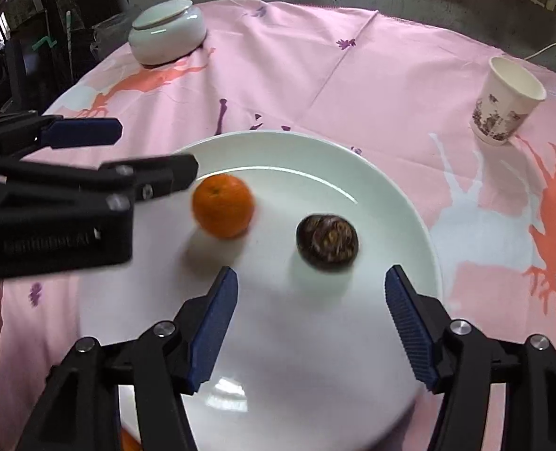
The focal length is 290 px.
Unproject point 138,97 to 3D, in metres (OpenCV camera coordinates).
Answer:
(-0.205, -0.175, 0.351)

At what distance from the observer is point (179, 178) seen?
0.13m

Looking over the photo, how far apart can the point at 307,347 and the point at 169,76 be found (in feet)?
1.27

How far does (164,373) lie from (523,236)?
27.1 centimetres

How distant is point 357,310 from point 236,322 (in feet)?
0.27

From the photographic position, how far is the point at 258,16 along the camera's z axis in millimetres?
446

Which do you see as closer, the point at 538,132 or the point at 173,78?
the point at 538,132

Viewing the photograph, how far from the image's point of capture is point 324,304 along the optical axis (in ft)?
0.62

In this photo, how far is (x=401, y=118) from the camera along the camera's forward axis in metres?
0.28

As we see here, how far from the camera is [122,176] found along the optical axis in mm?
89

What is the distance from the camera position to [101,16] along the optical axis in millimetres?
1030

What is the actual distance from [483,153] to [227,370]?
306 millimetres

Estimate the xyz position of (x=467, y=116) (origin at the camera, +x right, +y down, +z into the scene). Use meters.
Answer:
(0.218, -0.124, 0.266)

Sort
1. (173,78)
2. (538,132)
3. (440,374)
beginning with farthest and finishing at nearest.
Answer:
(173,78), (538,132), (440,374)

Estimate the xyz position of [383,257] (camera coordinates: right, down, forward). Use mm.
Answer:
(74, 23, 194)

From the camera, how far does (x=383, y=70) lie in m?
0.32

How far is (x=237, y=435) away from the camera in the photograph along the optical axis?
149 mm

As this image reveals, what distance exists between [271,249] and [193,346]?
141 millimetres

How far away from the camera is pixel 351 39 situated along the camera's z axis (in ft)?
1.18

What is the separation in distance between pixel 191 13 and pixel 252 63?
0.16 meters

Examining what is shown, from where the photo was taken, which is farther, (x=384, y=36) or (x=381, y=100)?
(x=384, y=36)

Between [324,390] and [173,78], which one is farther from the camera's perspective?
[173,78]

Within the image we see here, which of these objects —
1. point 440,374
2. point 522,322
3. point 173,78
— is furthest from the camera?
point 173,78
